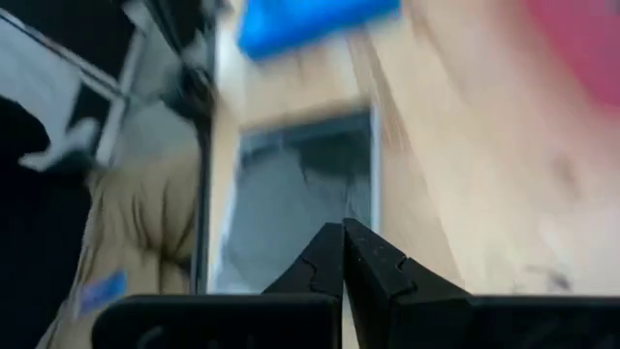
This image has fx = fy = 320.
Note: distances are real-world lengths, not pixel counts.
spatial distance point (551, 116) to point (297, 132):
18 centimetres
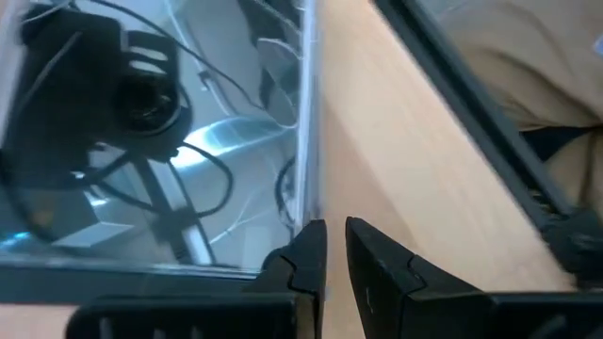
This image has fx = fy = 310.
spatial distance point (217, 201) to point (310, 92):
6 centimetres
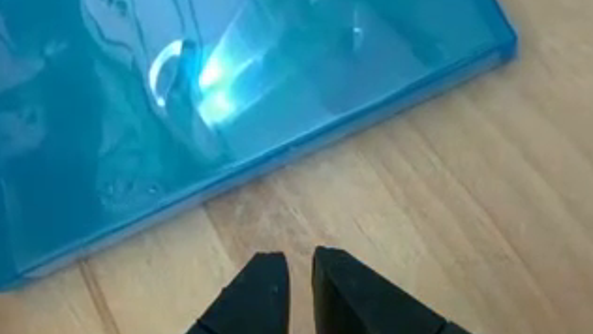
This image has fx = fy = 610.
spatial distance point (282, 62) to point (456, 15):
5 centimetres
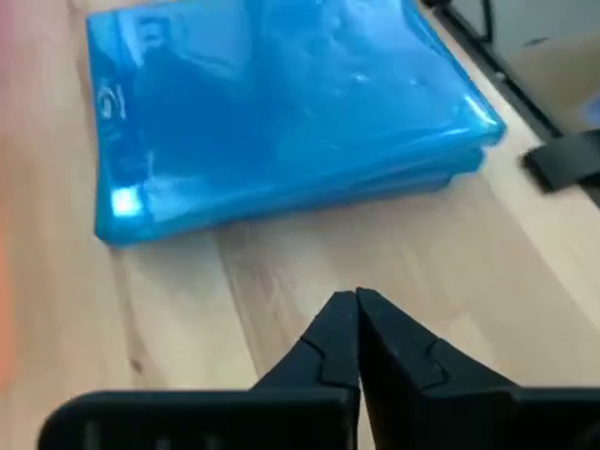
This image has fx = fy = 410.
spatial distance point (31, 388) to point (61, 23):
24 centimetres
